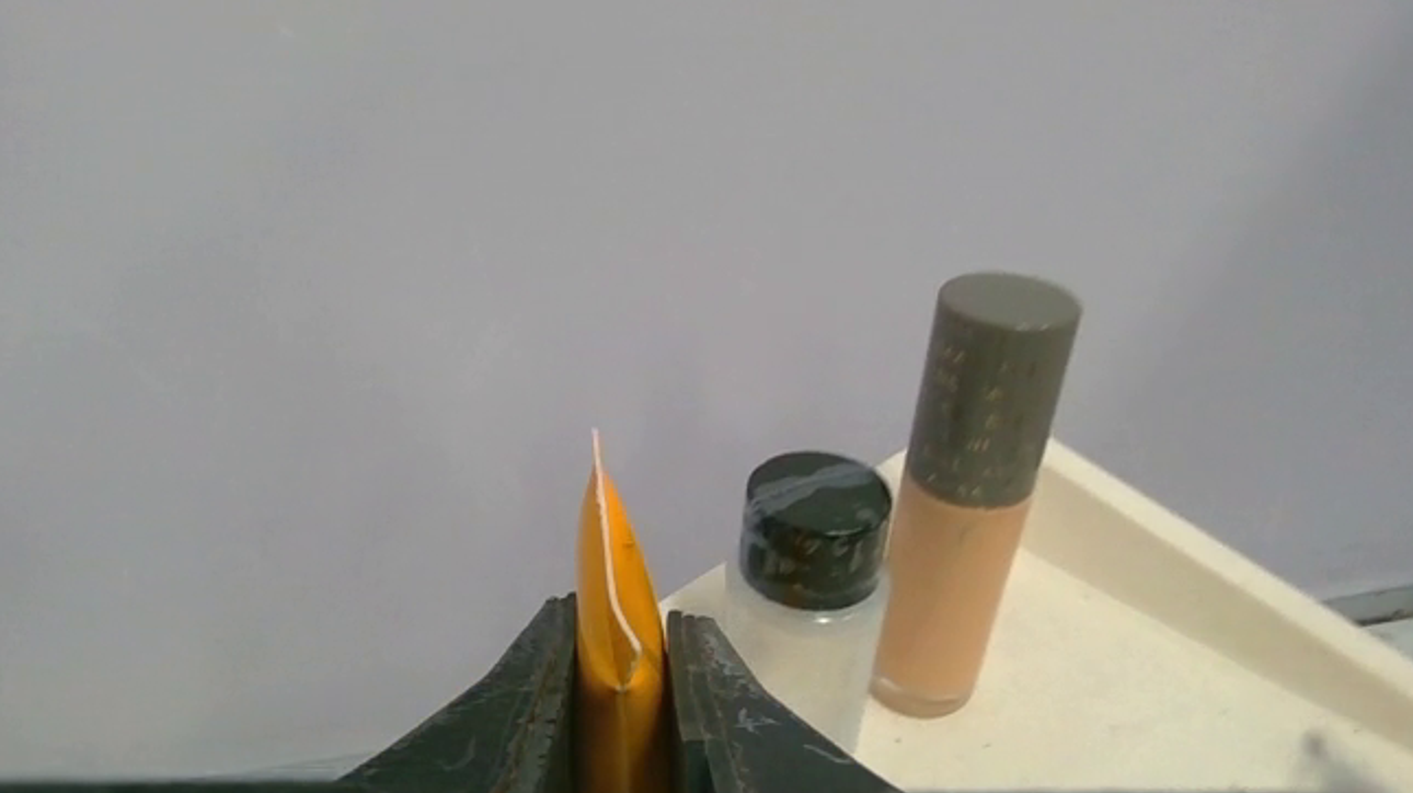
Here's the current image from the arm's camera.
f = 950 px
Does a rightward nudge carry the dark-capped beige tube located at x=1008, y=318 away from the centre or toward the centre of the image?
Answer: Away from the centre.
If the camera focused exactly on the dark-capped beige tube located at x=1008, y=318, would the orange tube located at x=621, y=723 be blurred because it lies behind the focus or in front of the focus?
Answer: In front of the focus.
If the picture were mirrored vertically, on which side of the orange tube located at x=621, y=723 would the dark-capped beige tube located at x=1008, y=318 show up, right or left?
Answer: Right.
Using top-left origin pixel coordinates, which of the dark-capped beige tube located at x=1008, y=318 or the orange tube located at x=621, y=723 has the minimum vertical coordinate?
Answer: The dark-capped beige tube.
